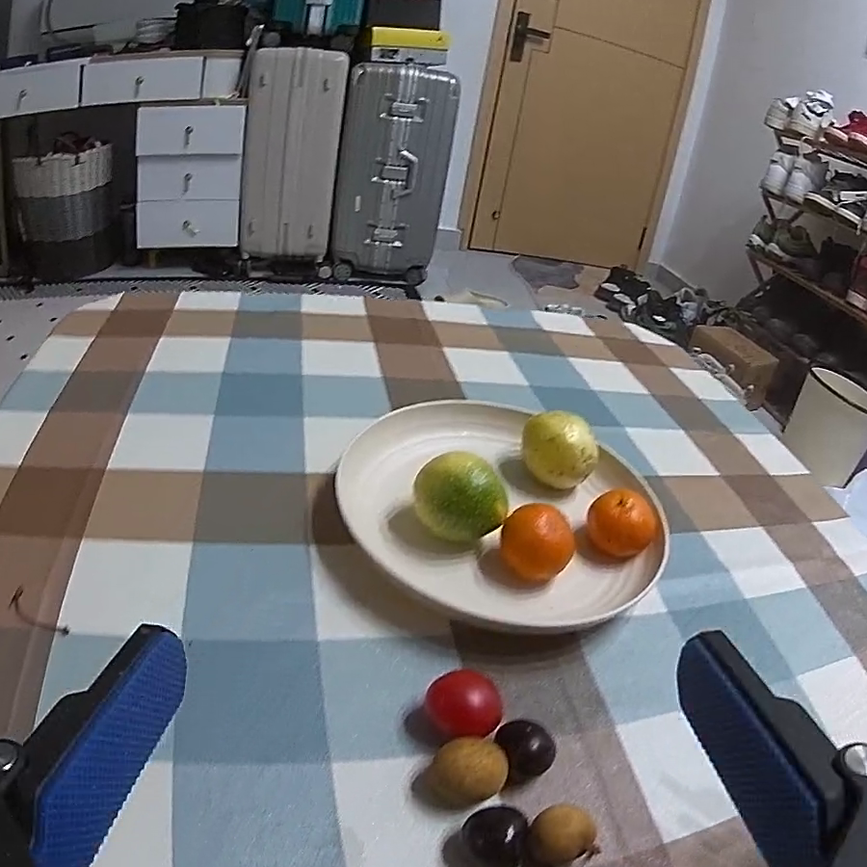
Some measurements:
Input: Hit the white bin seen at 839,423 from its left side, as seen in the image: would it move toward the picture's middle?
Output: no
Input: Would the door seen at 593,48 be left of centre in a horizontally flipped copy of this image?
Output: yes
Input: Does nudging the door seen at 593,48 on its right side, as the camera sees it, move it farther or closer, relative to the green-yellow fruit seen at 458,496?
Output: closer
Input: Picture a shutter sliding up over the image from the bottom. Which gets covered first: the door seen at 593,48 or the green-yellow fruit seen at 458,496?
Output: the green-yellow fruit
